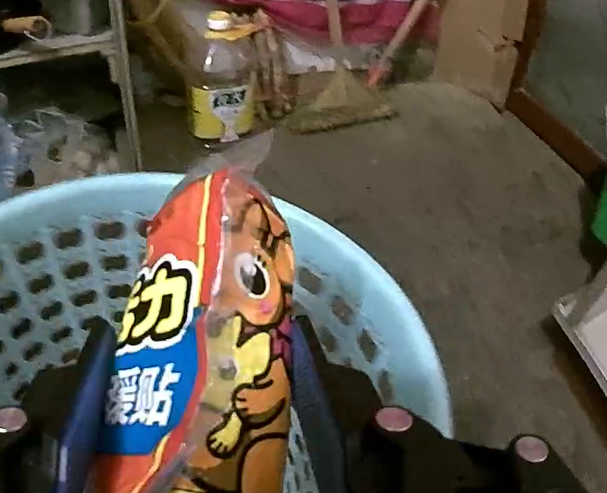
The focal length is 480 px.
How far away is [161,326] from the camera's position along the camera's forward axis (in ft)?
0.324

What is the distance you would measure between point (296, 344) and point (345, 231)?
35.04 inches

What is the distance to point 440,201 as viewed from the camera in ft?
3.606

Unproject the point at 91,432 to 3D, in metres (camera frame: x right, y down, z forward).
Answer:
(-0.039, 0.037, 0.082)

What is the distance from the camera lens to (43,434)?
68 mm

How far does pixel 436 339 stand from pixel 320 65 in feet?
2.831

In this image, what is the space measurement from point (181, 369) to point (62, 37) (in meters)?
0.845

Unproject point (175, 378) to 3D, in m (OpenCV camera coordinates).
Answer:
(-0.024, 0.027, 0.091)

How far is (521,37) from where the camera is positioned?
4.253ft

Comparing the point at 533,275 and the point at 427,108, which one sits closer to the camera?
the point at 533,275

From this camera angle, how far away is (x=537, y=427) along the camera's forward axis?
28.20 inches

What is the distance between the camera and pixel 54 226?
22.8 centimetres

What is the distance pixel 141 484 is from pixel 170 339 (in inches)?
1.23

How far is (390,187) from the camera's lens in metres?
1.117

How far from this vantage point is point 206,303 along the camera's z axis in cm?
9.9

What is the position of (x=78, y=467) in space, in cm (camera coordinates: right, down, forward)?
(-3.7, 4.0, 7.1)

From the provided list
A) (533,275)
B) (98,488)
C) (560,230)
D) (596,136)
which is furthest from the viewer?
(596,136)

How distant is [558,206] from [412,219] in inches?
17.67

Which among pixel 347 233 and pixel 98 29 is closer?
pixel 98 29

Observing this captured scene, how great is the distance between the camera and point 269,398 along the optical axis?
101 mm

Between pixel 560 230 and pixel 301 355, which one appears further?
pixel 560 230

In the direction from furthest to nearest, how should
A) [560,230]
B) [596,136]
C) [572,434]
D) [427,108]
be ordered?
[427,108], [596,136], [560,230], [572,434]

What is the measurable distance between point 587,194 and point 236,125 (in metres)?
0.995
